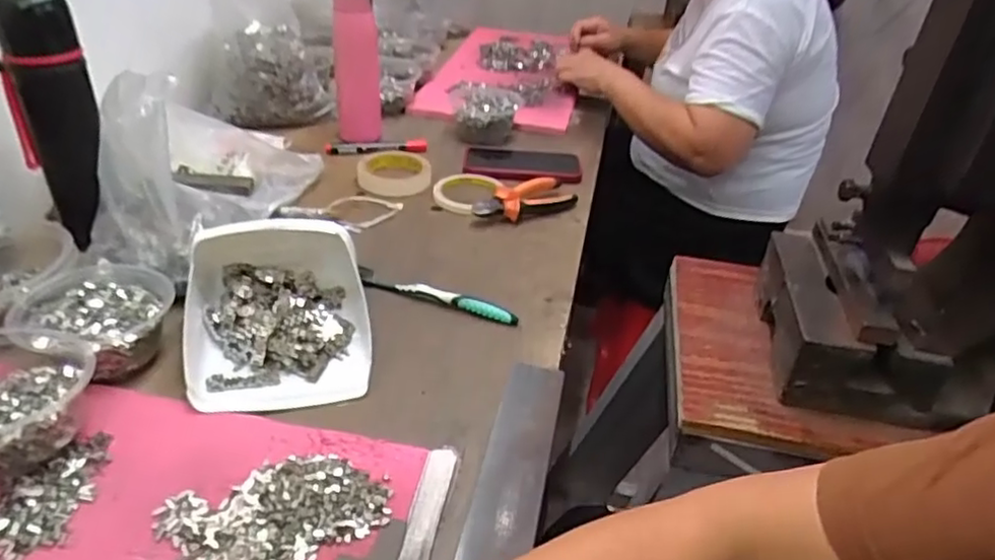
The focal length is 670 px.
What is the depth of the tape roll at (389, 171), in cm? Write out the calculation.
Edge pixels: (356, 174), (432, 174)
Actual size parallel to the image plane ≈ 10.3 cm
Size in the image = 432 - 356 = 76 px
Distance from the camera = focal length * actual size / size in the image = 670 * 10.3 / 76 = 90.8 cm
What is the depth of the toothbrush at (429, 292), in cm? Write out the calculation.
Edge pixels: (360, 274), (519, 319)
Actual size parallel to the image plane ≈ 16.8 cm
Size in the image = sqrt((519 - 360)^2 + (319 - 274)^2) = 165 px
Distance from the camera = focal length * actual size / size in the image = 670 * 16.8 / 165 = 68.2 cm
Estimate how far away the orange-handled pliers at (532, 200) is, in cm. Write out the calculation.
Edge pixels: (471, 210), (577, 195)
Actual size parallel to the image plane ≈ 13.7 cm
Size in the image = sqrt((577 - 471)^2 + (210 - 195)^2) = 107 px
Distance from the camera = focal length * actual size / size in the image = 670 * 13.7 / 107 = 85.8 cm
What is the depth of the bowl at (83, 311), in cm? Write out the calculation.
Edge pixels: (4, 319), (164, 318)
Actual size parallel to the image plane ≈ 13.7 cm
Size in the image = sqrt((164 - 4)^2 + (319 - 318)^2) = 160 px
Distance from the camera = focal length * actual size / size in the image = 670 * 13.7 / 160 = 57.4 cm
